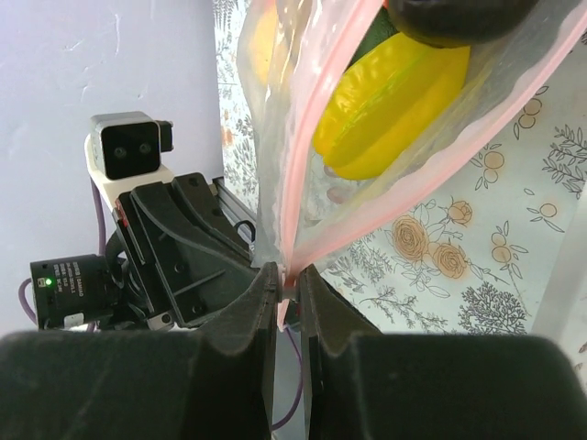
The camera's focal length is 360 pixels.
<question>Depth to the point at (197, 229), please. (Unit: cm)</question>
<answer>That's 23.0 centimetres.</answer>
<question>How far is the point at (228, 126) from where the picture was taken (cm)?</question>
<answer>Somewhere near 62.2 centimetres.</answer>
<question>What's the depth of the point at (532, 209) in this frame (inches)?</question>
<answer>It's roughly 8.2 inches from the lens.</answer>
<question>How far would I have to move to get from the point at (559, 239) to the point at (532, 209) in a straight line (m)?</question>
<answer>About 0.022 metres apart.</answer>
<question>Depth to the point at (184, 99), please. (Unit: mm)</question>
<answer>The point at (184, 99) sits about 646 millimetres away.</answer>
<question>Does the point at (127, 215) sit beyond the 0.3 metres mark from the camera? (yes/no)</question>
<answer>No</answer>
